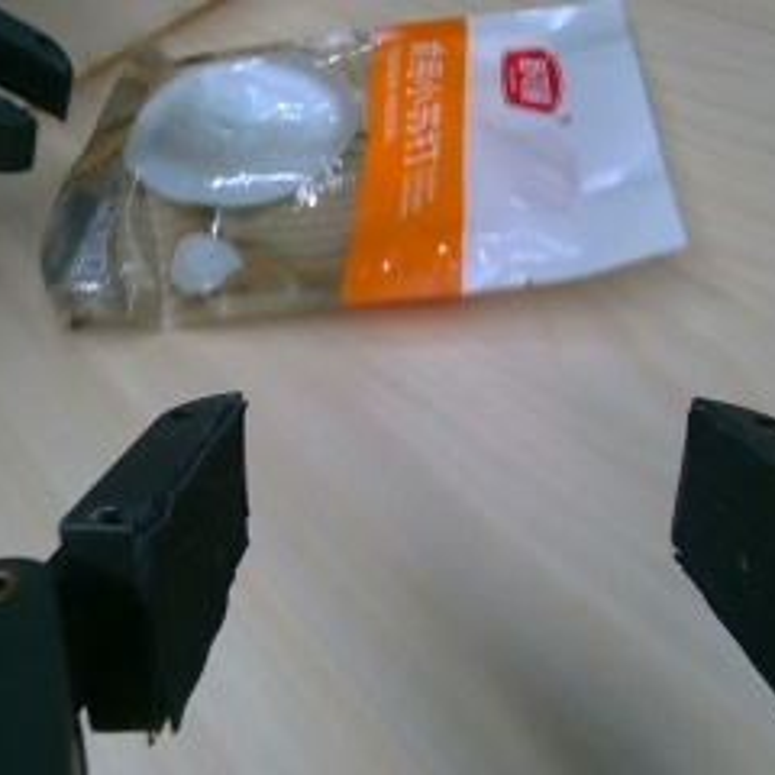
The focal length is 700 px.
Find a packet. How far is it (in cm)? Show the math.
Position in the image: (411, 163)
Edges: (58, 197), (653, 135)
Size in pixels = √((653 - 58)² + (197 - 135)²) = 598 px
Real size ≈ 20.6 cm
Depth = focal length × real size / size in pixels = 700 × 20.6 / 598 = 24.1 cm
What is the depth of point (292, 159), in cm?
24.4
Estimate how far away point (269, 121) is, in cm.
25.6
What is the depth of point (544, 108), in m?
0.23
